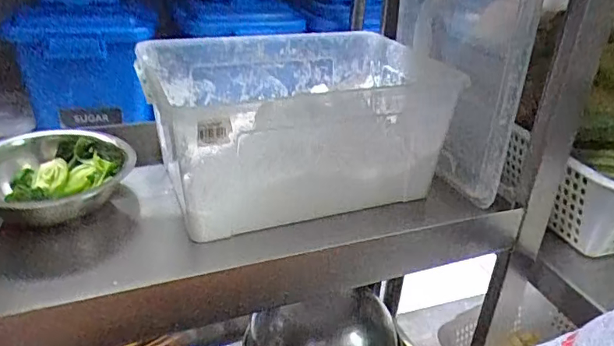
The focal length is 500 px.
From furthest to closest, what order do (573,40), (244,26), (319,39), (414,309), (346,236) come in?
(244,26), (414,309), (319,39), (346,236), (573,40)

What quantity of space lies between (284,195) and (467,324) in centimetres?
46.8

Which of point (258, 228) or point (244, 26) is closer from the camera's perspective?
point (258, 228)

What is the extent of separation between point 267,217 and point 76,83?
2.718 ft

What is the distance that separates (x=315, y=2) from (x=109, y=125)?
57.9 centimetres

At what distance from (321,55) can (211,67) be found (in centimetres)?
14.6

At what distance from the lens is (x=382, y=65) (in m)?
0.641

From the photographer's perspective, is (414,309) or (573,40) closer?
(573,40)

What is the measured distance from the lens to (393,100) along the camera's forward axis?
1.576ft

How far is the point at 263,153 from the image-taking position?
455 millimetres

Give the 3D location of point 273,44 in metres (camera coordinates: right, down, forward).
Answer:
(-0.042, -0.160, 0.622)

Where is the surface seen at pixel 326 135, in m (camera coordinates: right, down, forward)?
(0.019, -0.036, 0.483)

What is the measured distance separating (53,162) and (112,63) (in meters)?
0.607

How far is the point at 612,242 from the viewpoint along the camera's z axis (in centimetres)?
54.4

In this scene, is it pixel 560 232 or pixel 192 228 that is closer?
pixel 192 228

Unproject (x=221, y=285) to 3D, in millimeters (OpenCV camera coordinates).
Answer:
(-65, 86, 378)

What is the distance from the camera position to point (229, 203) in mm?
475

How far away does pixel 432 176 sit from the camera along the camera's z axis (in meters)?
0.569

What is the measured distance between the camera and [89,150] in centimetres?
55.5

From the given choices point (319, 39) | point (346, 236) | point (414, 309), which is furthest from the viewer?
point (414, 309)

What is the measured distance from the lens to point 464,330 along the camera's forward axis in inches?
31.20

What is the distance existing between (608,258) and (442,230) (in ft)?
0.847

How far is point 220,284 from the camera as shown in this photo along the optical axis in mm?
378
